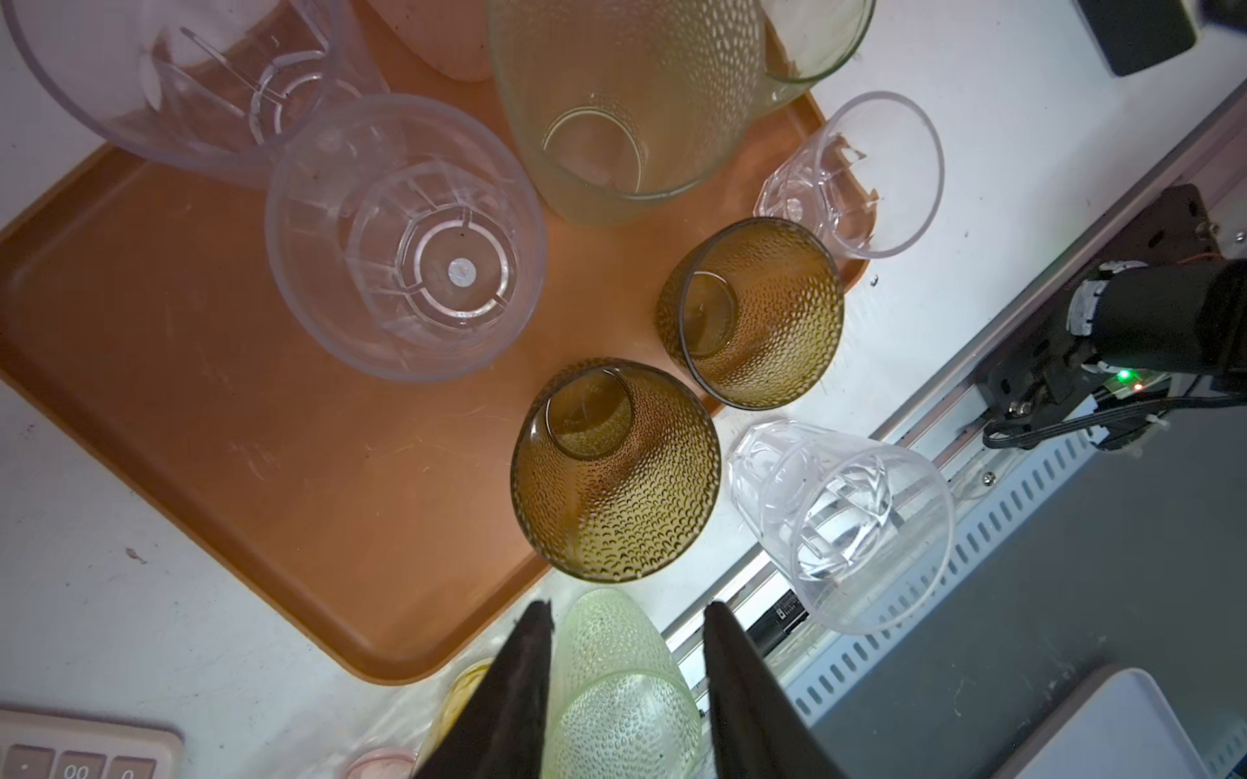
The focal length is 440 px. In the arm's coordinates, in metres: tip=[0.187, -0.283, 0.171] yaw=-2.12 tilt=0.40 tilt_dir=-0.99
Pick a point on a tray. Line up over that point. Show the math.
Tray: at (327, 474)
Spot straight below the gripper: (571, 447)
Error right in the image ≈ -0.126 m
Error up in the image ≈ -0.008 m
Image right, in the arm's axes = (cos(yaw), sin(yaw)) = (cos(-2.12), sin(-2.12)) = (-0.522, -0.853)
Image up, in the arm's axes = (-sin(yaw), cos(yaw)) = (0.853, -0.522)
Move = error right · image right + error up · image up = -0.126 · (-0.522, -0.853) + (-0.008) · (0.853, -0.522) = (0.059, 0.112) m
Target = tip + move = (0.187, -0.283) + (0.059, 0.112) = (0.246, -0.171) m
Length of the move = √(0.059² + 0.112²) = 0.127 m
Lined up before the move (within 0.02 m)? 0.127 ≥ 0.02, so no
